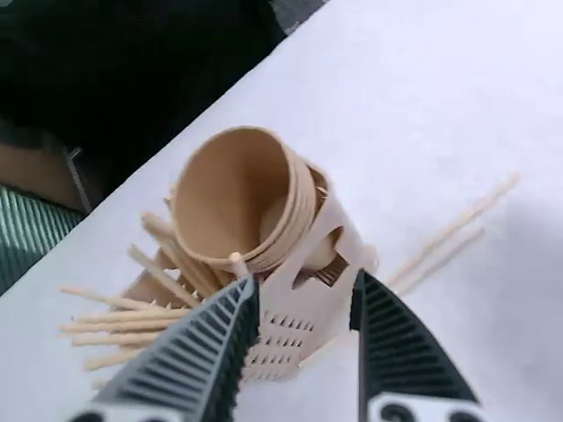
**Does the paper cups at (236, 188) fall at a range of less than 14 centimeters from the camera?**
No.

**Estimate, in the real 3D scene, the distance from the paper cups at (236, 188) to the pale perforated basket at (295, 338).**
Around 12.5 centimeters, point to point.

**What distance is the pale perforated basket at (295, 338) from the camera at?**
The depth is 29.7 centimeters.

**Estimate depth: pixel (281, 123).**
That's 43.2 centimeters.

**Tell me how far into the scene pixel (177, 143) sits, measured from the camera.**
Approximately 48.5 centimeters.

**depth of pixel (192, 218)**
22.4 centimeters or so.

